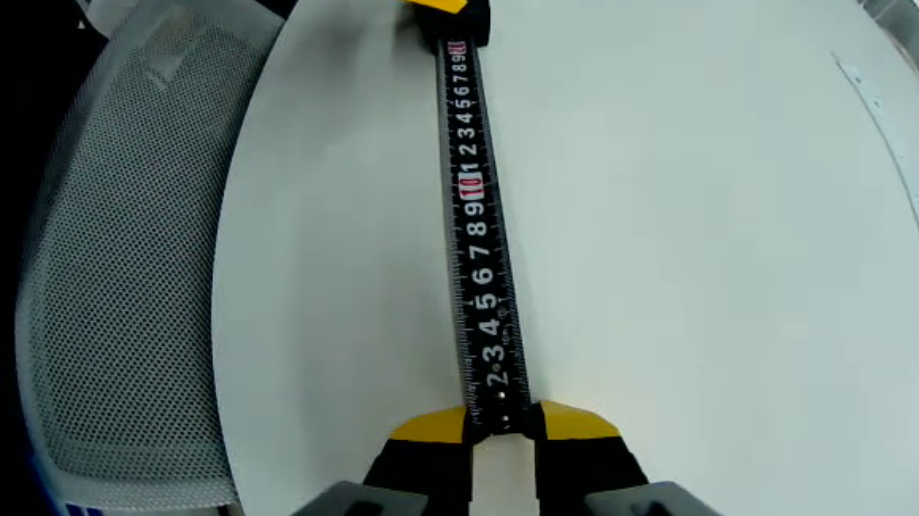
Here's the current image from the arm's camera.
The black tape measure seen at (491, 351) width, in inches?
Answer: 0.9 inches.
